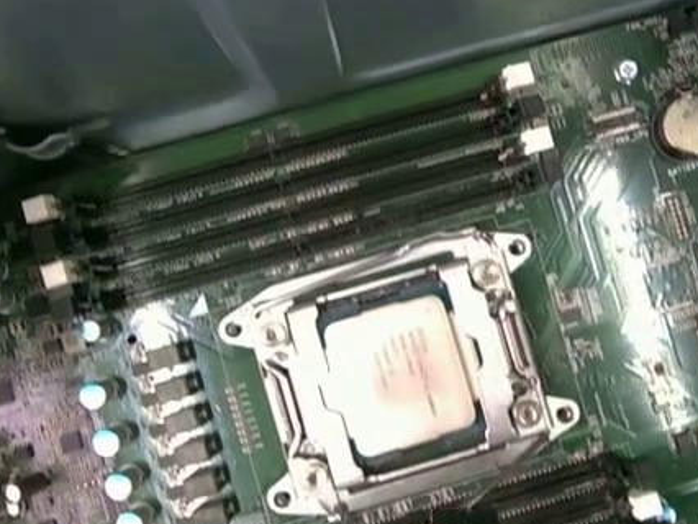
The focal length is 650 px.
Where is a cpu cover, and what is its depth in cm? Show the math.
Pixel: (472, 290)
Endpoints: (271, 410), (526, 335)
Apparent span = √((526 - 271)² + (410 - 335)²) = 266 px
Physical span ≈ 8.3 cm
Distance = focal length × physical span / apparent span = 650 × 8.3 / 266 = 20.3 cm
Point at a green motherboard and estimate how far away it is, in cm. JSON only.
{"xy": [679, 290], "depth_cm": 21.4}
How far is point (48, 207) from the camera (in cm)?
18.7
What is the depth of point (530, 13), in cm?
19.4
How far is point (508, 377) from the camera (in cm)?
20.5
